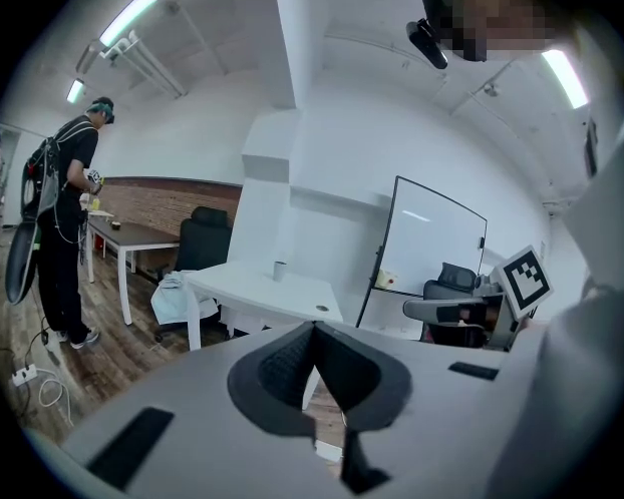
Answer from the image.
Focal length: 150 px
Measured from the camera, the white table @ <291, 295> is 0.800 m away.
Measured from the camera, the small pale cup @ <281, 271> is 0.929 m away.
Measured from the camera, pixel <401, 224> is 1.044 m away.
